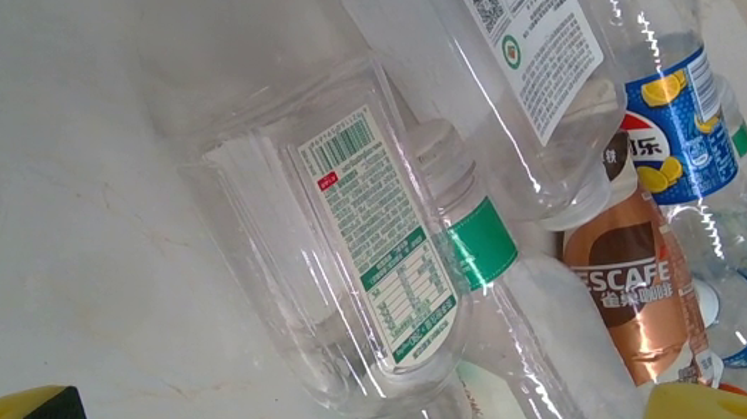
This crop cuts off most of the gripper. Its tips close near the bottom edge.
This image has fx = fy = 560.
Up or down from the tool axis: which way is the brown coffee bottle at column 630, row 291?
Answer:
down
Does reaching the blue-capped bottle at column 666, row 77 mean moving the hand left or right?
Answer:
right
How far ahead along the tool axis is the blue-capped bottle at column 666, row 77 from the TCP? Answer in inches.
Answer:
approx. 8.2 in
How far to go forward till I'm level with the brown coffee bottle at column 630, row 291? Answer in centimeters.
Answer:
approx. 15.4 cm
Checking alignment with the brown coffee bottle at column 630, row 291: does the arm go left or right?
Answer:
right
